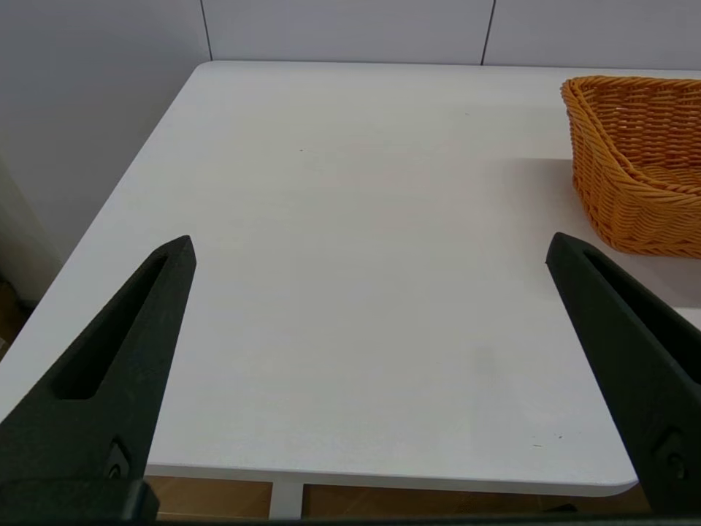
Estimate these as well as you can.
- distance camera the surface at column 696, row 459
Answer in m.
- The surface at column 696, row 459 sits about 0.073 m away.
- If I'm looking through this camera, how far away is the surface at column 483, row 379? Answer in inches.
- Roughly 12.3 in.
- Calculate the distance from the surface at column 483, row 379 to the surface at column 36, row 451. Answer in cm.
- approx 28.8 cm
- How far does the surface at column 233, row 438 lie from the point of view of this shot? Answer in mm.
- Maybe 279 mm.
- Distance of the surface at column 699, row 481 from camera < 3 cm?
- No
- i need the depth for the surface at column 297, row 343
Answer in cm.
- Looks like 32.9 cm.
